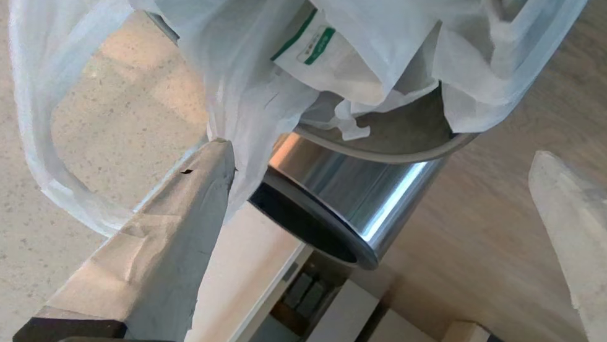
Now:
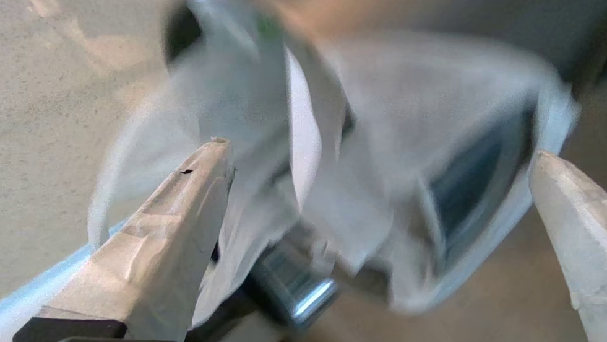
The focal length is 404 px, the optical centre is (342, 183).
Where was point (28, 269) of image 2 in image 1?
[84, 251]
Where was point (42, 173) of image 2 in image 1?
[70, 154]
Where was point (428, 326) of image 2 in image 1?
[533, 234]
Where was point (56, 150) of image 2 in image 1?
[77, 129]
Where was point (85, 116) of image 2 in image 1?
[95, 87]
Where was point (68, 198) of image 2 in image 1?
[102, 173]
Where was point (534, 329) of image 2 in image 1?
out of view
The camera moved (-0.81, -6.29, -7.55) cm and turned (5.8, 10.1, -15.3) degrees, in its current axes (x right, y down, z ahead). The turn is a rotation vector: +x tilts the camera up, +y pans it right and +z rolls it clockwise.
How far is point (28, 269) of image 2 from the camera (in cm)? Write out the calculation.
In image 1: (84, 251)
Lens distortion: small
Without the rotation = (84, 251) rotated by (-5.8, -10.1, 15.3) degrees = (-52, 213)
Disparity in x = -52 − 28 = -80 px
Pixels from centre = -52 − 342 = -394 px
Depth = (focal length × move right − pixels from centre × move ahead) ÷ disparity = (404 × (-0.81) − (-394) × (-7.55)) ÷ (-80) = (-327.24 − 2974.7) ÷ (-80) = -3301.94 ÷ (-80) = 41.3 cm
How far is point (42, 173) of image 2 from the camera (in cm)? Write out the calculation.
In image 1: (70, 154)
Lens distortion: small
Without the rotation = (70, 154) rotated by (-5.8, -10.1, 15.3) degrees = (-28, 103)
Disparity in x = -28 − 42 = -70 px
Pixels from centre = -28 − 342 = -370 px
Depth = (focal length × move right − pixels from centre × move ahead) ÷ disparity = (404 × (-0.81) − (-370) × (-7.55)) ÷ (-70) = (-327.24 − 2793.5) ÷ (-70) = -3120.74 ÷ (-70) = 44.6 cm
